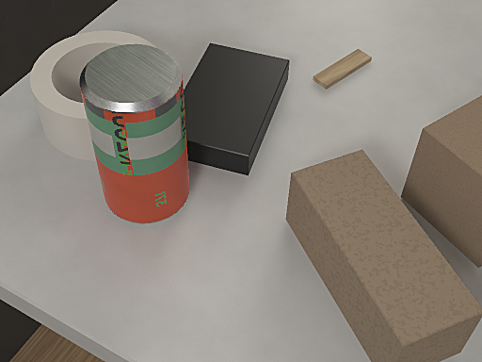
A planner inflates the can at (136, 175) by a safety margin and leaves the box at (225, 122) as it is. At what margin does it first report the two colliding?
0.8 centimeters.
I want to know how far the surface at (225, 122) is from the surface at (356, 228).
15.9 centimeters.
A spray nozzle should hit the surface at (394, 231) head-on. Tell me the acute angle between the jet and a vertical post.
0 degrees.
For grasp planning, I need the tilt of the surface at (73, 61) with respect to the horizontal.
90 degrees.
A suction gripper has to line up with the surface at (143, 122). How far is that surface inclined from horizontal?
90 degrees.
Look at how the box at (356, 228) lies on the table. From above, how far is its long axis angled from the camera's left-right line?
66 degrees.
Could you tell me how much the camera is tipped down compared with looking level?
50 degrees.
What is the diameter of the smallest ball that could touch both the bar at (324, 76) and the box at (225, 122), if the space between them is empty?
2.3 centimeters.
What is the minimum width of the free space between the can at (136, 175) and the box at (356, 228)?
7.7 centimeters.
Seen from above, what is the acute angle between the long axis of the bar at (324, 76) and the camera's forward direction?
47 degrees.
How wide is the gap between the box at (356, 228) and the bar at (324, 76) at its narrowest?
12.6 centimeters.
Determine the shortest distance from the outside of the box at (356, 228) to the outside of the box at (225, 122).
5.2 centimeters.
